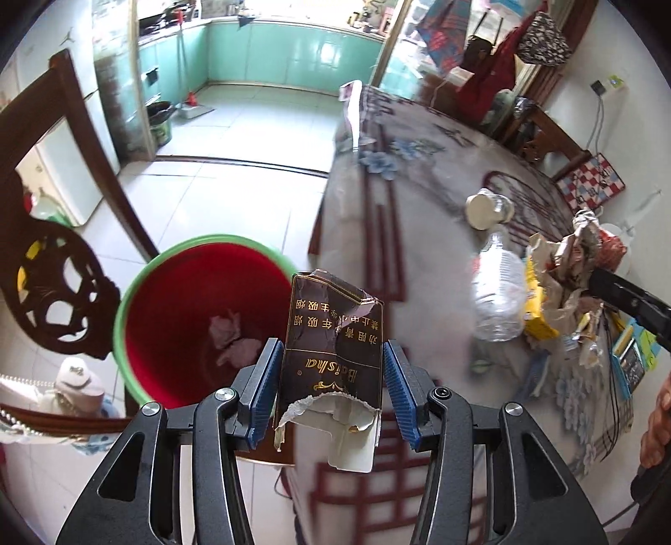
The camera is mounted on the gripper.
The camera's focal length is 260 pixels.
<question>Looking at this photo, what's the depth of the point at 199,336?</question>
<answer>Around 42.9 cm</answer>
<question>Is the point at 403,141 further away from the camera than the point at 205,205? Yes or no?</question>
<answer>No</answer>
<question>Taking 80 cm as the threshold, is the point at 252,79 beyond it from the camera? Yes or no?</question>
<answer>Yes</answer>
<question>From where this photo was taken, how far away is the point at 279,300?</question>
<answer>Around 37.1 cm</answer>
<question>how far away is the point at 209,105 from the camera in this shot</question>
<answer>Around 166.7 cm</answer>
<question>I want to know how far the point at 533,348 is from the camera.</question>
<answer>Around 24.8 cm</answer>
